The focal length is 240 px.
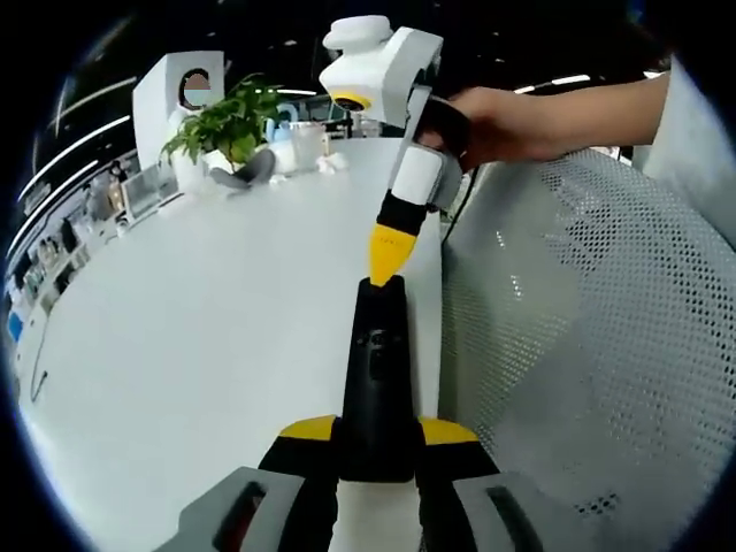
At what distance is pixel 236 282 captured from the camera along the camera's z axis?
0.217 meters

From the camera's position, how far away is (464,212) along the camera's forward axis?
240mm

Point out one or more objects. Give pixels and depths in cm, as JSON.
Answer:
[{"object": "white table", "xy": [196, 335], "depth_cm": 16.5}, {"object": "potted plant", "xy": [224, 121], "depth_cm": 38.3}]

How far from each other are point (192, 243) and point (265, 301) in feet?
0.781

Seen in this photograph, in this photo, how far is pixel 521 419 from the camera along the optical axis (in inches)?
4.19

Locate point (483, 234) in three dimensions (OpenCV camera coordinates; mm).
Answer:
(92, -55, 200)

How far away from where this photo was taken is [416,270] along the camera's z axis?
0.224 metres

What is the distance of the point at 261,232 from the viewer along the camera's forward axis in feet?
0.969

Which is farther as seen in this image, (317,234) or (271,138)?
(271,138)

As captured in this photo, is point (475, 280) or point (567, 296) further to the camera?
point (475, 280)

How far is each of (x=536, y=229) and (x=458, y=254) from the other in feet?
0.316

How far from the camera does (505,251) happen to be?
168mm

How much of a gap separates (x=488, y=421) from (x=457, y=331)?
80 mm

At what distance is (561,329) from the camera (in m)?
0.105

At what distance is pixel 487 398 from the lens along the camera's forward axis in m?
0.133

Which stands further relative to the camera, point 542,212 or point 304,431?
point 542,212

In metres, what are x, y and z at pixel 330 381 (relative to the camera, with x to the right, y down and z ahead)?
(-0.031, 0.053, 0.142)

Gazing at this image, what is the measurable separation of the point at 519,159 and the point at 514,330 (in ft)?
0.415
